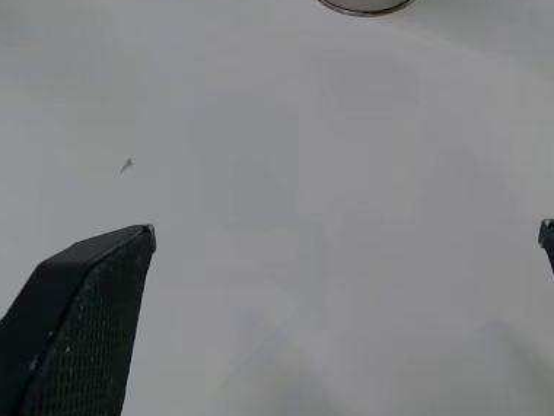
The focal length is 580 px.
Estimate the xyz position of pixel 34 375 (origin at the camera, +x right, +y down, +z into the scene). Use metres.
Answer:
(-0.025, 0.017, 0.061)

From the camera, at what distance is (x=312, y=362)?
0.178 metres

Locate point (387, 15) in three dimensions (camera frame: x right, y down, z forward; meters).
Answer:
(0.056, -0.098, 0.287)

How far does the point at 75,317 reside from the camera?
6.9cm

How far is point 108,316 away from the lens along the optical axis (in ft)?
0.263

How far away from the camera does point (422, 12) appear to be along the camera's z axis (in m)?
0.286

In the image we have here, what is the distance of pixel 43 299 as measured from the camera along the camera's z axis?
0.071m

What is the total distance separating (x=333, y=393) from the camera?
169 mm

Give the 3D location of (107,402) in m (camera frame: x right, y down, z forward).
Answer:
(-0.023, 0.026, 0.078)

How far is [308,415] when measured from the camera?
166mm

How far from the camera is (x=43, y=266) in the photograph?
79 mm

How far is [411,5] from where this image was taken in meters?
0.289

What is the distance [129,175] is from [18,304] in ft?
0.570
